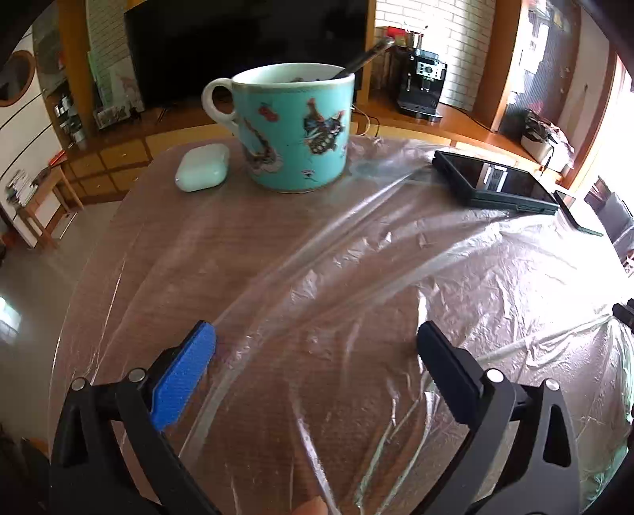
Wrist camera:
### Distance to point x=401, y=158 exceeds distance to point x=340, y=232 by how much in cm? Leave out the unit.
5.3

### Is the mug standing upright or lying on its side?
It is standing upright.

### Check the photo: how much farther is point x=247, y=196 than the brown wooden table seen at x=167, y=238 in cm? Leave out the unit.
2.2

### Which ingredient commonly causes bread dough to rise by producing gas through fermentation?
Yeast.

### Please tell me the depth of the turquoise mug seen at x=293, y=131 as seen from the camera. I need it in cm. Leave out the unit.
13.0

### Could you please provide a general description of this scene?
A round table with a clear plastic cover stands in a room, holding a turquoise mug decorated with butterflies, a small pale rounded case and dark flat objects. Two dark gripper jaws extend into the foreground. Behind the table are wooden cabinets, a large dark screen and a black appliance that resembles a coffee machine.

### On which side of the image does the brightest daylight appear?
The right side.

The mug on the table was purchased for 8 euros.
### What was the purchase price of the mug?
8 euros.

